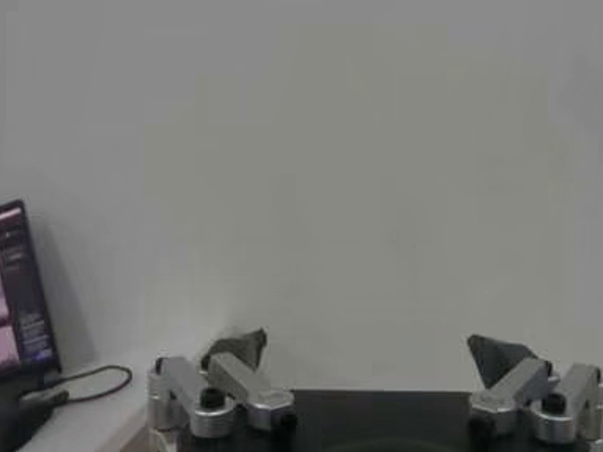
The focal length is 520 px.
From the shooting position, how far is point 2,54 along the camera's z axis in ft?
2.510

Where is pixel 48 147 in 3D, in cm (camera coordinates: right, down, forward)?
(-35.9, -11.3, 76.8)

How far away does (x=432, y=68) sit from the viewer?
63.4 centimetres

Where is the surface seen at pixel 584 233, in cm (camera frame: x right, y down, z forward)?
(35.6, 1.0, 61.8)

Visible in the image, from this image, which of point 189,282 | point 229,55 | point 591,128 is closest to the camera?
point 591,128

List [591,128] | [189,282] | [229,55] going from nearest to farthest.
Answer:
1. [591,128]
2. [229,55]
3. [189,282]

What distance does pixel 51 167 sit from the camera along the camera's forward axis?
0.772 meters

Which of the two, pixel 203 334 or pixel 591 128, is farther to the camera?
pixel 203 334

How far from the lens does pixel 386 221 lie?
673mm

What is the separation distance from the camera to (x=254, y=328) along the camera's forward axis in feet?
2.416

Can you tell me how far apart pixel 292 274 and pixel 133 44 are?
0.379 metres

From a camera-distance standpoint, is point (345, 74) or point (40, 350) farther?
point (40, 350)

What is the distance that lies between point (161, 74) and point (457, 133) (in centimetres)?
40.3

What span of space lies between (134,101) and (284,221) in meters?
0.264

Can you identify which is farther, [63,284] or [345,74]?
[63,284]

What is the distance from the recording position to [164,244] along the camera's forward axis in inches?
29.47

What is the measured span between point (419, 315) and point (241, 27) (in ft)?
1.464

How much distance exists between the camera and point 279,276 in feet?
2.353

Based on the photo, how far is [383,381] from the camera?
706 mm

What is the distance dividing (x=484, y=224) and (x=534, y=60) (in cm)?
21.0

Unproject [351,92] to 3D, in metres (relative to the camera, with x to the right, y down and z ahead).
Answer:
(0.066, -0.172, 0.661)

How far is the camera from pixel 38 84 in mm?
758

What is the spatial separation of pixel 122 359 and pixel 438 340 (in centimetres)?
42.8
